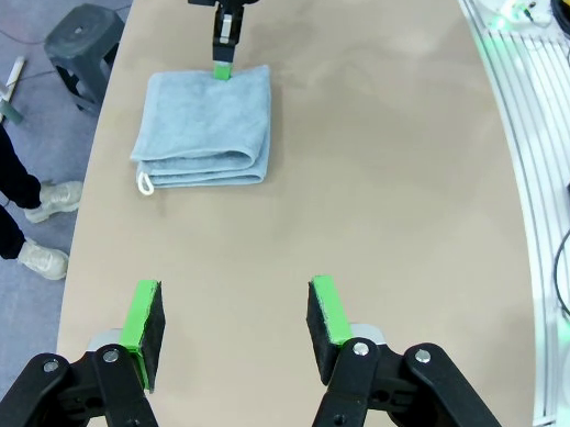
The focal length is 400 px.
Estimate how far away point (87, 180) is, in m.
0.54
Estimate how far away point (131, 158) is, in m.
0.51
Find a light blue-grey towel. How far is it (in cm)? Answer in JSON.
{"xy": [207, 125], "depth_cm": 53.0}
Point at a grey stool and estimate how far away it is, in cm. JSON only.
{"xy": [81, 45], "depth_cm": 130.7}
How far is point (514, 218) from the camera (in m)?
0.42
